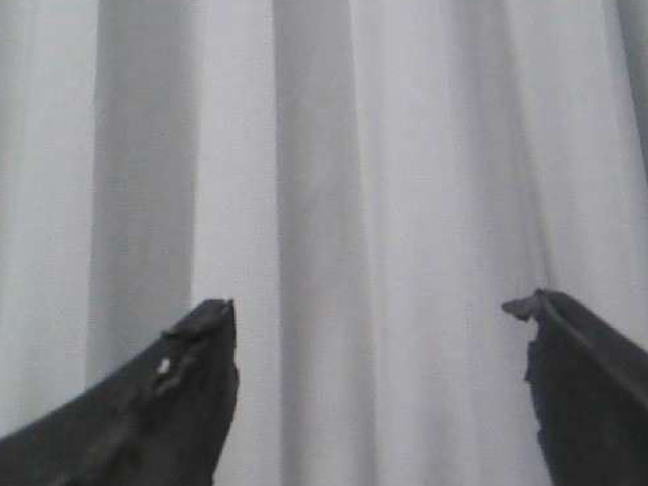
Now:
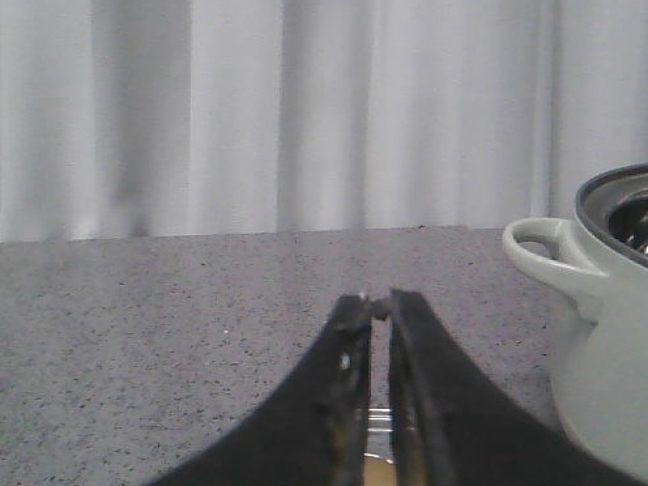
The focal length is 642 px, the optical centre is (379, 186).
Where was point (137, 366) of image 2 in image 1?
out of view
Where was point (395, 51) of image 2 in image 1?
[398, 369]
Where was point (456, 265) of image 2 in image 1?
out of view
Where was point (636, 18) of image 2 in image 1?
[637, 316]
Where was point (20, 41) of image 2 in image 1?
[13, 402]
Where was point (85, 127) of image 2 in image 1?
out of view
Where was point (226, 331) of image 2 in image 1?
out of view
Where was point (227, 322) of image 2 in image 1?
out of view
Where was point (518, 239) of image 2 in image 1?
out of view
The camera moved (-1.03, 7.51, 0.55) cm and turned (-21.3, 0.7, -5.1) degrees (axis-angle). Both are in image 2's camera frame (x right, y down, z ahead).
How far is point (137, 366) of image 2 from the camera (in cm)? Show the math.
In image 1: out of view, so can't triangulate
Depth by eye: about 44.1 cm
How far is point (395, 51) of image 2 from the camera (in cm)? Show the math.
In image 1: (398, 369)
Lens distortion: small
With the camera's turn undone = (398, 369) rotated by (21.3, -0.7, 5.1) degrees = (384, 126)
Parallax in y = 126 - 51 = 75 px
Pixels from centre = 126 - 186 = -60 px
Depth = (focal length * move down - pixels from centre * move ahead) / parallax = (642 * 7.51 - (-60) * 0.55) / 75 = (4821.42 - (-33)) / 75 = 4854.42 / 75 = 64.7 cm
